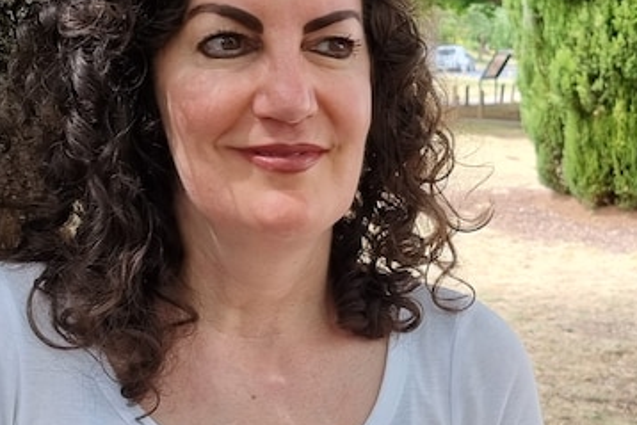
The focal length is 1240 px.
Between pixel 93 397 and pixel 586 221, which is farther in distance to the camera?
pixel 586 221

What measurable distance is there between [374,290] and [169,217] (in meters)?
0.29

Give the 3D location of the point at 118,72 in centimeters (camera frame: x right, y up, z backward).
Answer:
(-25, 18, -158)

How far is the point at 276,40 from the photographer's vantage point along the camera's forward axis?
1508 millimetres

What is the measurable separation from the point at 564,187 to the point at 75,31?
12.5 m

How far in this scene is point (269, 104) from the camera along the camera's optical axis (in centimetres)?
147

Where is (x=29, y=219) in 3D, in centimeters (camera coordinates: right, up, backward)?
(-38, -1, -161)

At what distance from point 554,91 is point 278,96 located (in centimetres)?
1130

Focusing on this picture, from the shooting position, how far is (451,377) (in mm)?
1557

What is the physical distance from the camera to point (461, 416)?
60.5 inches

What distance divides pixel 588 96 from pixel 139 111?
10951mm

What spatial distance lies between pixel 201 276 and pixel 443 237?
14.8 inches

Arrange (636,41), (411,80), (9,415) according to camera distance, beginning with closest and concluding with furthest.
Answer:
(9,415) → (411,80) → (636,41)

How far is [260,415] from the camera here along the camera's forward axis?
5.01 ft

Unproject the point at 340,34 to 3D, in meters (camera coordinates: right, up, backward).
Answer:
(0.03, 0.22, -1.55)

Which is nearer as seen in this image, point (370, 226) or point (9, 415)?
point (9, 415)

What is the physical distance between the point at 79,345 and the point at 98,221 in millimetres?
192

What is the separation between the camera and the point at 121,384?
1456 mm

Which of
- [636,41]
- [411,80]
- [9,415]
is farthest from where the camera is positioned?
[636,41]

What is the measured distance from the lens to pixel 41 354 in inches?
57.0

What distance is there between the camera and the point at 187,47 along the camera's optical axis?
1530 mm

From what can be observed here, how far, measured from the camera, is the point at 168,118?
1572mm

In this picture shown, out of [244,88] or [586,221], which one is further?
[586,221]
